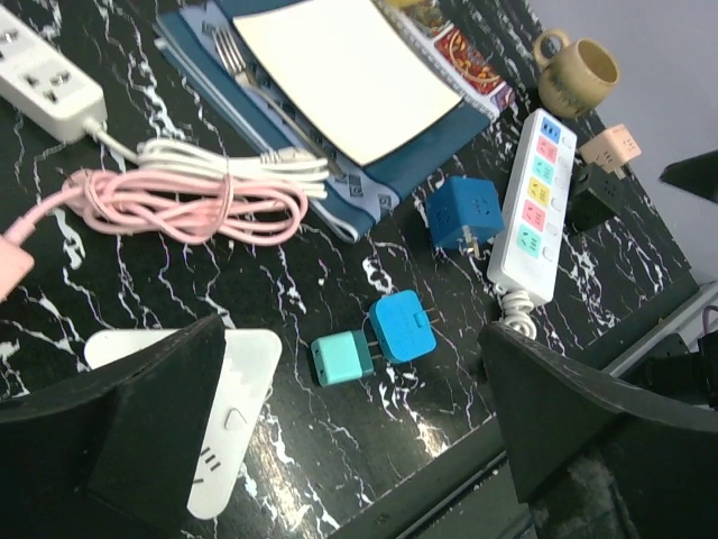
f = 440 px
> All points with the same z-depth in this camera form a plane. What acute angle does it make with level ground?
33°
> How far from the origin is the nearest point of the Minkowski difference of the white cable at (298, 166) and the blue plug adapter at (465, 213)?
119 mm
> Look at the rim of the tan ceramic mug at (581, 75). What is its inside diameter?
80 mm
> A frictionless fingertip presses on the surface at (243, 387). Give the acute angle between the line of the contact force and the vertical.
10°
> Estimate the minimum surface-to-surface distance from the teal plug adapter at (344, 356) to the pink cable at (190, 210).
93 mm
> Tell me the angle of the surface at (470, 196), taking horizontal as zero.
0°
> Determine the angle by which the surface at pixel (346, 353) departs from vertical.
88°
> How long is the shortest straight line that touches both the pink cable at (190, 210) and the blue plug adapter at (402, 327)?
100 mm
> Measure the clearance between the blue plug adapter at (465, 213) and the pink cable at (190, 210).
154 mm
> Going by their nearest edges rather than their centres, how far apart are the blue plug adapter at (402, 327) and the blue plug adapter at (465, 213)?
71 mm
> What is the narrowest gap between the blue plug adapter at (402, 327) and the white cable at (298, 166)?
112 mm
